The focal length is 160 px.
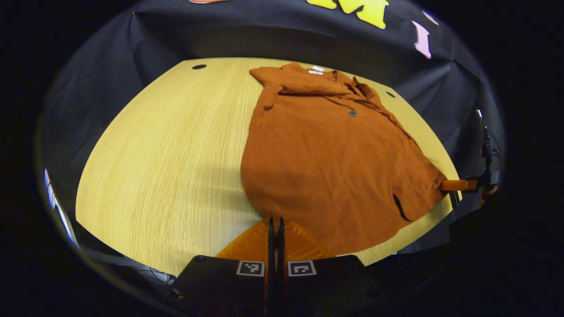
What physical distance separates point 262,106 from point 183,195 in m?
0.217

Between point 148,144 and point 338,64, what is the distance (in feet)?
2.478

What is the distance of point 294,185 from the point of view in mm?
195

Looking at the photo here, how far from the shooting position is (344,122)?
0.295 meters

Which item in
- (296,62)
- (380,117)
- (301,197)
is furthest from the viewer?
(296,62)

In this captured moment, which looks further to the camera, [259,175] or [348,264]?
[259,175]

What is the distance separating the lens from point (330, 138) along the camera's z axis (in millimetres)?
259

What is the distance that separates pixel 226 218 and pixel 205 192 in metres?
0.046

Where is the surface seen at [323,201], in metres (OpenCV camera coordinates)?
(0.052, 0.062, 0.185)

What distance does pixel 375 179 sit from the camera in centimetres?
21.7

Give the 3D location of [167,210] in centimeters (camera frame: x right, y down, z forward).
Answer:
(-14.1, 7.4, 14.7)

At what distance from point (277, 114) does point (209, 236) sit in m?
0.243

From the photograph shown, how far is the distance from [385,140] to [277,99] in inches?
9.94

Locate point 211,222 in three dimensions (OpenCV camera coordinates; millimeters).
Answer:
(-80, 83, 152)

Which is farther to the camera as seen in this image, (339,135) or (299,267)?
(339,135)

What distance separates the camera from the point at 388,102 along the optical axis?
1.537ft

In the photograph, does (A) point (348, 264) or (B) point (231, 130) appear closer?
(A) point (348, 264)

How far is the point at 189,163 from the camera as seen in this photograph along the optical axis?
0.193 metres

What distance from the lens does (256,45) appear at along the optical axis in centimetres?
46.0

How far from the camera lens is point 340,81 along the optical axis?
45.4cm

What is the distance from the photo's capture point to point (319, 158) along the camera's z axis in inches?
8.96

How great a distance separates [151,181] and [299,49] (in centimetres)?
68.2

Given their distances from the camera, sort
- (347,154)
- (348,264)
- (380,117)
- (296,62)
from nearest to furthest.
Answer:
(348,264) < (347,154) < (380,117) < (296,62)
